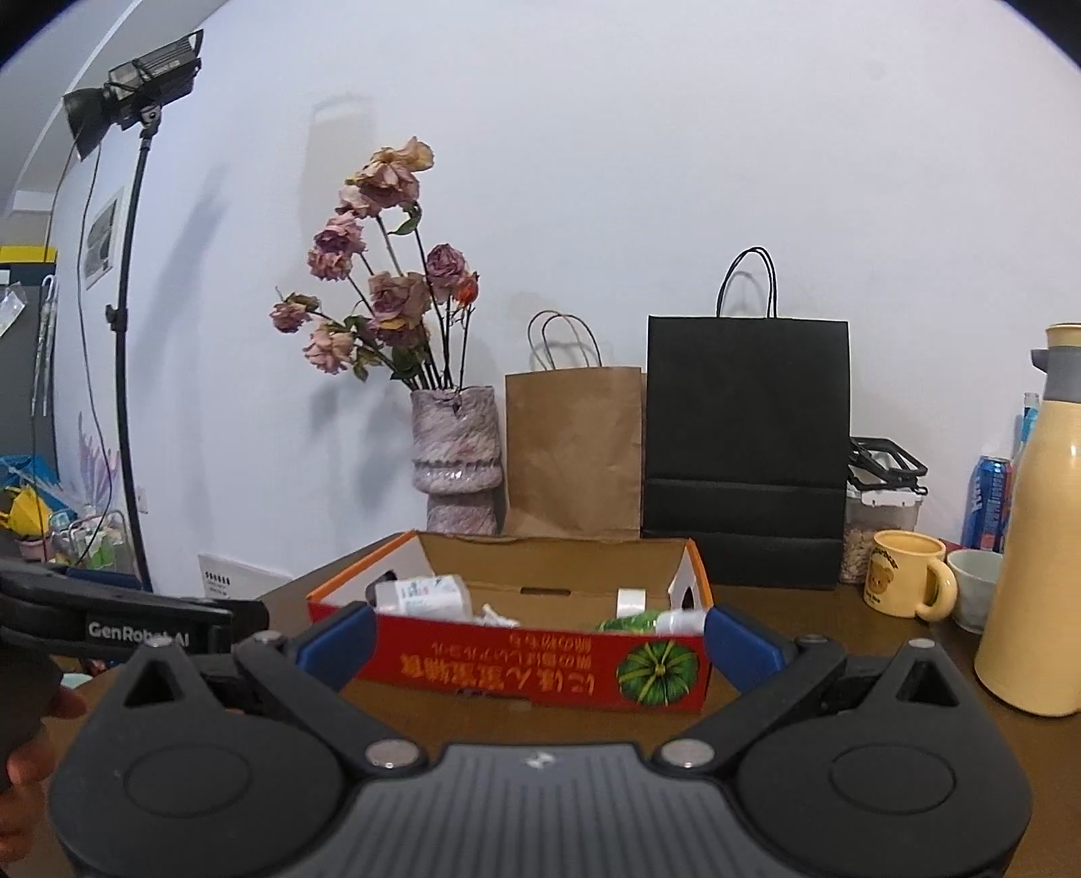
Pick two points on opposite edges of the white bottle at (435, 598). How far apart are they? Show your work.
Physical size ≈ 8.6 cm
Edge pixels: (375, 598), (470, 598)
Apparent size = 470 − 375 = 95 px
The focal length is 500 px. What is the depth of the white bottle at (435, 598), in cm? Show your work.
Depth = focal length × physical size ÷ apparent size = 500 × 8.6 ÷ 95 = 45.3 cm
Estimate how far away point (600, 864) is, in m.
0.039
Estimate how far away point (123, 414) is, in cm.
67.0
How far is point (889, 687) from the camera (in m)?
0.062
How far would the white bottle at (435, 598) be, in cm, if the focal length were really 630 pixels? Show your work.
Depth = focal length × physical size ÷ apparent size = 630 × 8.6 ÷ 95 = 57.0 cm
